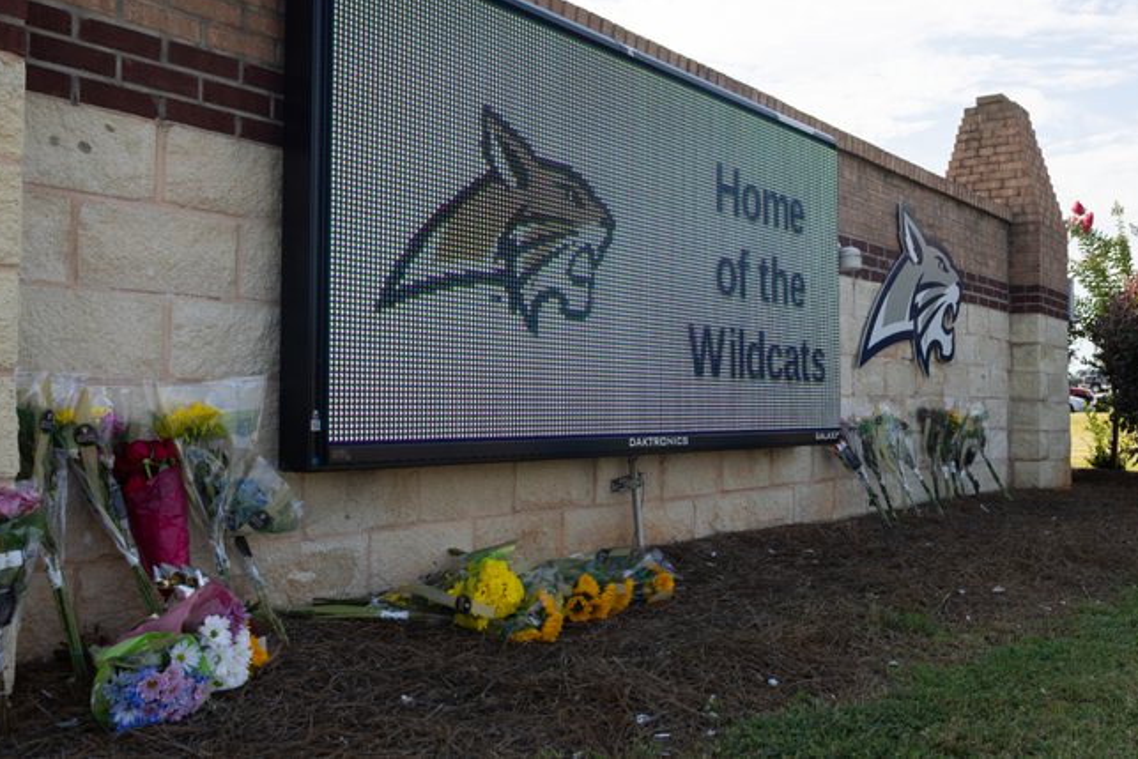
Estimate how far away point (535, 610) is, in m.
3.58
